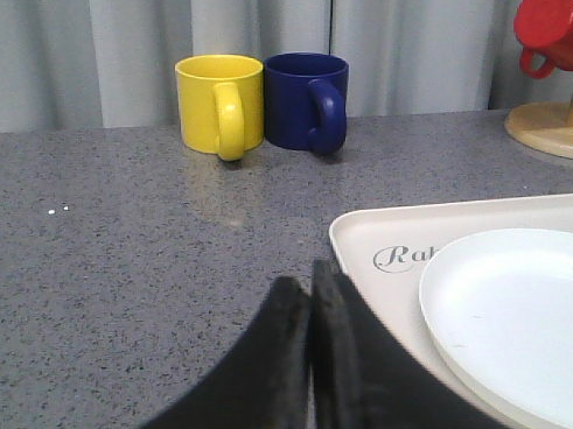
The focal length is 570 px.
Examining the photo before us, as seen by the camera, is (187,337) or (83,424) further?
(187,337)

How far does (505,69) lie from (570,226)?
30.2cm

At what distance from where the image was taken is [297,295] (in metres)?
0.109

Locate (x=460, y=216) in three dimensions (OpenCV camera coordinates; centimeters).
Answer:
(14.4, 0.1, 47.0)

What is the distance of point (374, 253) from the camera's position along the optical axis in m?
0.429

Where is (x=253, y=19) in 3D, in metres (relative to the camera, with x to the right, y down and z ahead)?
(-0.037, -0.219, 0.633)

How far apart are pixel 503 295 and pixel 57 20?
522 millimetres

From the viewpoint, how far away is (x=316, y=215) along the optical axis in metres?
0.479

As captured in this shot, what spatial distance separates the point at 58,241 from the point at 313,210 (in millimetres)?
201

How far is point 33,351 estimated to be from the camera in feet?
1.140

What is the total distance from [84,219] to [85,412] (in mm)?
203

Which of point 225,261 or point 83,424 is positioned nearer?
point 83,424

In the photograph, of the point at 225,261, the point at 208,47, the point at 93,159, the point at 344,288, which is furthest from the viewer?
the point at 208,47

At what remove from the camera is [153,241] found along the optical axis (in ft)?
1.464

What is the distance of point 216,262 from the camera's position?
421mm

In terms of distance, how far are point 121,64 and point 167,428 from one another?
23.65 inches

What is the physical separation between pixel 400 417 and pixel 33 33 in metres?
0.641

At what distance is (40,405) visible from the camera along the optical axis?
12.36 inches

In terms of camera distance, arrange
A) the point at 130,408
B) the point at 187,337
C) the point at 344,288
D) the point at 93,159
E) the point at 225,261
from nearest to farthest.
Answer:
1. the point at 344,288
2. the point at 130,408
3. the point at 187,337
4. the point at 225,261
5. the point at 93,159

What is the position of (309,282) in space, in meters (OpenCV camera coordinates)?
(0.016, 0.047, 0.398)

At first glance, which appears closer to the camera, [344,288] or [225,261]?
[344,288]

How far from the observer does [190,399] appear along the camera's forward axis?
74 millimetres

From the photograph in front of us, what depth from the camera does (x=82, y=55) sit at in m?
0.628
